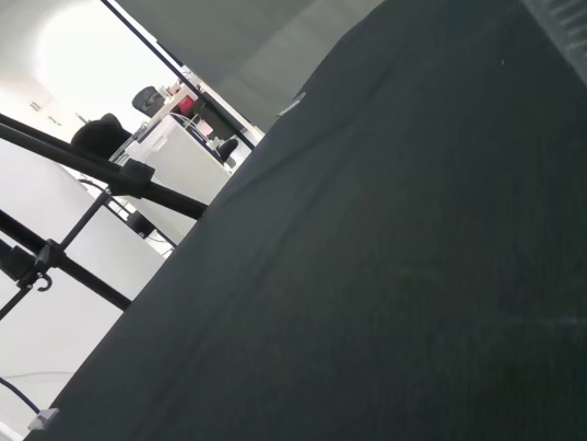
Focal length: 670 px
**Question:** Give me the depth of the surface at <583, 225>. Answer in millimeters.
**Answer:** Roughly 199 mm

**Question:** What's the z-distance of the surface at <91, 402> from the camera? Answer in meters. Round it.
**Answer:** Roughly 0.46 m

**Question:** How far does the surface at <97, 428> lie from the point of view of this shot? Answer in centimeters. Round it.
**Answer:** Roughly 41 cm

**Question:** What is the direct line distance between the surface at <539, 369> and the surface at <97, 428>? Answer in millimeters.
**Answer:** Roughly 311 mm

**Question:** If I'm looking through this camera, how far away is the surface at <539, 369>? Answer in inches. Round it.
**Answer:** Roughly 7 in

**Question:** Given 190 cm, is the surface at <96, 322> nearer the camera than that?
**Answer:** No

